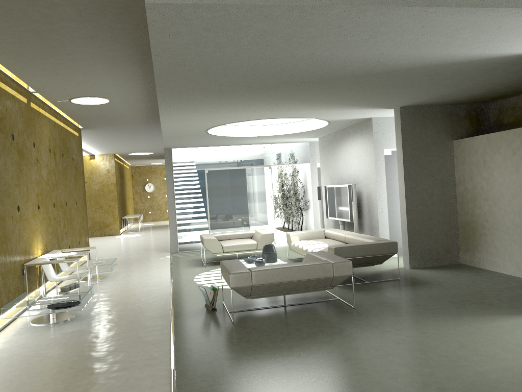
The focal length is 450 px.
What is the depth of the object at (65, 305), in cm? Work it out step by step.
Endpoints: (47, 307), (80, 303)
Physical size ≈ 42.4 cm
Apparent size = √((80 − 47)² + (307 − 303)²) = 33 px
Depth = focal length × physical size ÷ apparent size = 450 × 42.4 ÷ 33 = 578.2 cm
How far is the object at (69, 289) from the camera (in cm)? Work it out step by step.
Endpoints: (58, 292), (79, 285)
Physical size ≈ 30.3 cm
Apparent size = √((79 − 58)² + (292 − 285)²) = 22 px
Depth = focal length × physical size ÷ apparent size = 450 × 30.3 ÷ 22 = 619.8 cm
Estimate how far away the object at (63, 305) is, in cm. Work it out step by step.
Endpoints: (54, 306), (76, 303)
Physical size ≈ 28.9 cm
Apparent size = √((76 − 54)² + (306 − 303)²) = 22 px
Depth = focal length × physical size ÷ apparent size = 450 × 28.9 ÷ 22 = 591.1 cm
